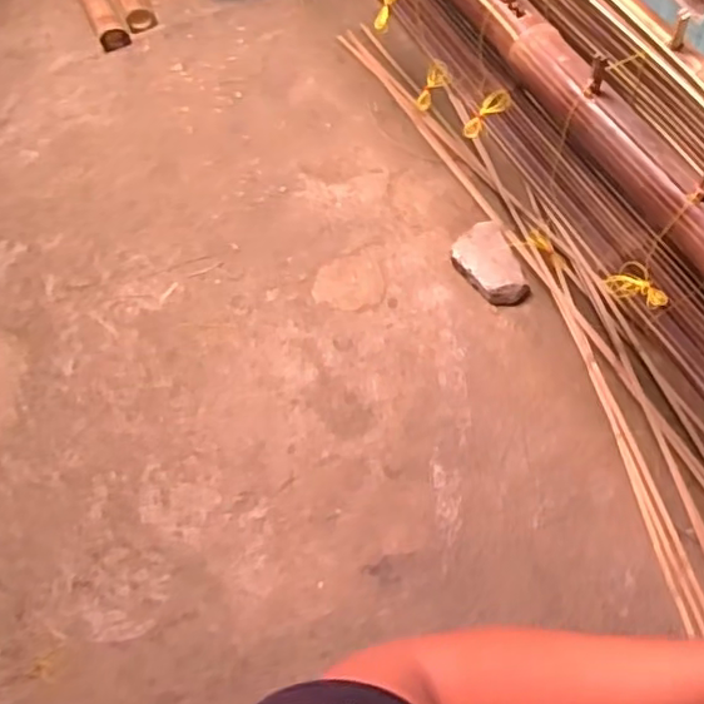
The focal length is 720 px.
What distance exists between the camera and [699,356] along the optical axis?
997mm

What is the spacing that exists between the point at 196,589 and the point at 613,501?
840 mm

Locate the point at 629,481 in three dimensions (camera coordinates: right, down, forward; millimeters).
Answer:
(583, 271, 1473)

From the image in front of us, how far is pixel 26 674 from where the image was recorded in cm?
155.4

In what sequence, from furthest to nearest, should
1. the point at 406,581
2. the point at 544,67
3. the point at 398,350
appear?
the point at 398,350 > the point at 406,581 > the point at 544,67

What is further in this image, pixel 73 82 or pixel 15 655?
pixel 73 82

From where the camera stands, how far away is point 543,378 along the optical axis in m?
1.590

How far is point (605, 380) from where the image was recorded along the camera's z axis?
1543mm

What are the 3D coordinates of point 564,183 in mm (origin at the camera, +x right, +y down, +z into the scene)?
(356, -282, 1148)

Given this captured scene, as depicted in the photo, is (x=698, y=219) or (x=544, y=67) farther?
(x=544, y=67)

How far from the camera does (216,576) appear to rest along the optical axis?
61.19 inches

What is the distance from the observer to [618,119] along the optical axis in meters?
0.769

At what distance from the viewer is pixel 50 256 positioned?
1.940 metres

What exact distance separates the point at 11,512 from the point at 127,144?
3.154 ft

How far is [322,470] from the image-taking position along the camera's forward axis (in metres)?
1.623

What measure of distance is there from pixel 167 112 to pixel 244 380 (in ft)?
2.817

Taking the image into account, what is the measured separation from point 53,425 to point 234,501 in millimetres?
454

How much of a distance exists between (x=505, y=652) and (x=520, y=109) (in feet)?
3.244

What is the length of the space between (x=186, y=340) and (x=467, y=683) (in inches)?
56.92

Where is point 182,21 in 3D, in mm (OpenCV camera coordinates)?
(-497, -1000, 2218)

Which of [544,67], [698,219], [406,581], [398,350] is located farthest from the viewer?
[398,350]

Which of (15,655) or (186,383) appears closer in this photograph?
(15,655)

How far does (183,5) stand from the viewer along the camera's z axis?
2.300 meters
